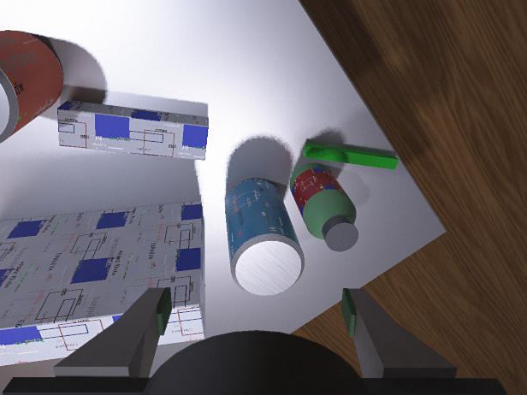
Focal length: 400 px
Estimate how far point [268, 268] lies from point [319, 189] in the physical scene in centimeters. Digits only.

9

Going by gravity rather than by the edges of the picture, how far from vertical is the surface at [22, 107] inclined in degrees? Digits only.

0

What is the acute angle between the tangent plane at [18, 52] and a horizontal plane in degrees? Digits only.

90

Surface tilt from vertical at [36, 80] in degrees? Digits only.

0

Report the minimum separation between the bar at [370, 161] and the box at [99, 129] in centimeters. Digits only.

11

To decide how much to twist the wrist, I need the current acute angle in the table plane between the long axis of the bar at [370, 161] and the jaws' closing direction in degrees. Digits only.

10

